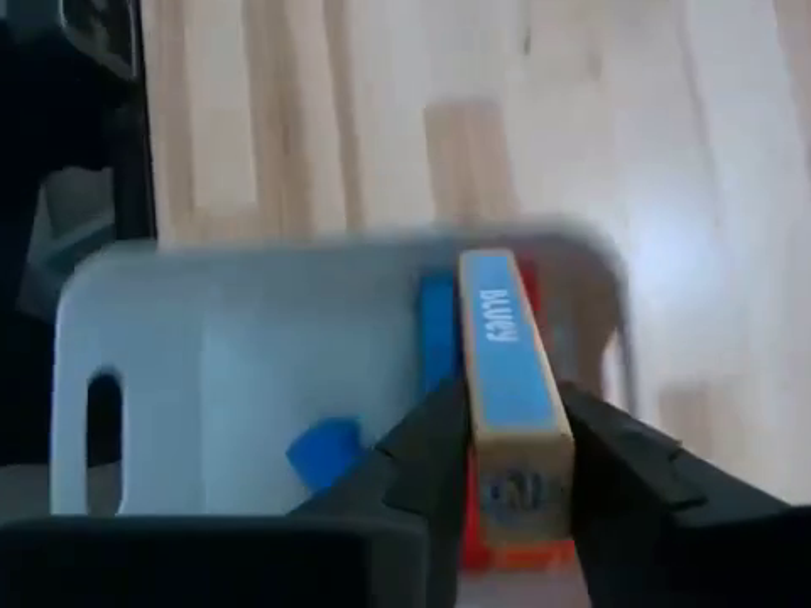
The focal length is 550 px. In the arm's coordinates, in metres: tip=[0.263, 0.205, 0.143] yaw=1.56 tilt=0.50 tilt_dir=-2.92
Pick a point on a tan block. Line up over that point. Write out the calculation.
Tan block: at (514, 406)
Going straight down, the gripper lands at: (516, 396)
Error right in the image ≈ 0.000 m
Error up in the image ≈ -0.001 m
Image right, in the arm's axes = (cos(yaw), sin(yaw)) = (cos(1.56), sin(1.56)) = (0.011, 1.000)
Image up, in the arm's axes = (-sin(yaw), cos(yaw)) = (-1.000, 0.011)
Move = error right × image right + error up × image up = 0.000 × (0.011, 1.000) + (-0.001) × (-1.000, 0.011) = (0.001, 0.000) m
Target = tip + move = (0.263, 0.205) + (0.001, 0.000) = (0.264, 0.205) m
Distance to move = √(0.001² + 0.000²) = 0.001 m
Lined up before moving (within 0.02 m)? 0.001 < 0.02, so yes
